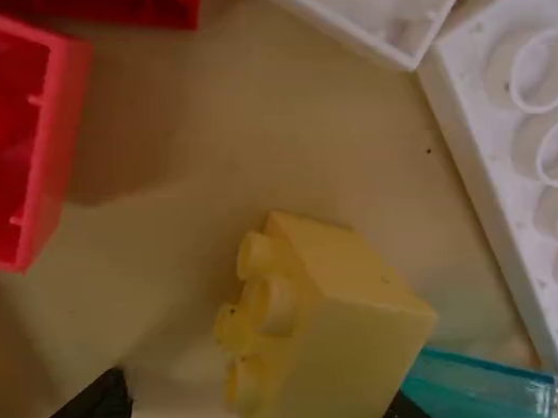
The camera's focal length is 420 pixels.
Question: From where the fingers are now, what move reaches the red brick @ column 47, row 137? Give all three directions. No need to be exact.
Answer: 24 millimetres left, 61 millimetres up and 19 millimetres back

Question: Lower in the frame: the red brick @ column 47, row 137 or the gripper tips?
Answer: the gripper tips

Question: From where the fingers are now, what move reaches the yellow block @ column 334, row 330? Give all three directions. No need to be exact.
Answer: 14 millimetres right, 34 millimetres up and 22 millimetres back

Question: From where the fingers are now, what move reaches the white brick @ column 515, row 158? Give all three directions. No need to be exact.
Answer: 48 millimetres right, 53 millimetres up and 1 millimetre forward

